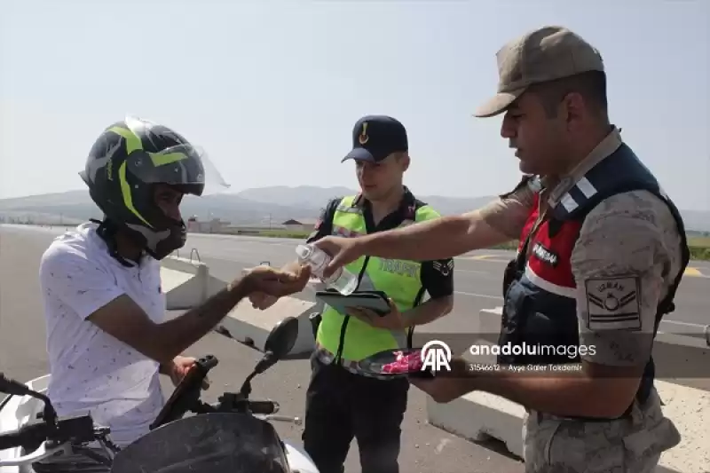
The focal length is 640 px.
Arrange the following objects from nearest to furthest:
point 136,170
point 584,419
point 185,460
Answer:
point 185,460
point 584,419
point 136,170

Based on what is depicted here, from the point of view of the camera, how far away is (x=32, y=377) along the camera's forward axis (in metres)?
7.23

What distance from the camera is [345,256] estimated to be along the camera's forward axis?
11.5 feet

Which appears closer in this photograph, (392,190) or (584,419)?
(584,419)

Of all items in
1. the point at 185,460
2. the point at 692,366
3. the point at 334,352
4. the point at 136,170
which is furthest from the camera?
the point at 692,366

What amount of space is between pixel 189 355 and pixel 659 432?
22.1 ft

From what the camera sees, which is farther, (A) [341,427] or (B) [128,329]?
(A) [341,427]

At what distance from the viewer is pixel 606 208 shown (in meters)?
1.90

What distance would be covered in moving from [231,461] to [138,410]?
1080 mm

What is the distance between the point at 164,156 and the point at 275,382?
479 centimetres

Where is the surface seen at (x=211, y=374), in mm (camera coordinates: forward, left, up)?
(7391, 1668, -1611)

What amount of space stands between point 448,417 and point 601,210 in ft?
12.8

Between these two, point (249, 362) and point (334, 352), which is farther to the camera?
point (249, 362)

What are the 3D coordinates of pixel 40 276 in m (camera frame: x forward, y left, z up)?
(2.51, 1.24, -0.16)

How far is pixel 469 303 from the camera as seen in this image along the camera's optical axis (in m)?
13.4

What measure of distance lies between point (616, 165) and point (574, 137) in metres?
0.17

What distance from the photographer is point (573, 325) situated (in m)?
2.05

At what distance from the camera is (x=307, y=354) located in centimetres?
814

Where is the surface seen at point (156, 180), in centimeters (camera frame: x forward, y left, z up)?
(265, 83, 23)

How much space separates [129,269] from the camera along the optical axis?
2.67 metres

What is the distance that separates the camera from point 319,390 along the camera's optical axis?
11.9 ft

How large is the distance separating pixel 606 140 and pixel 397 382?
191cm

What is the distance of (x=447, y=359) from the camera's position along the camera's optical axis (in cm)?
212
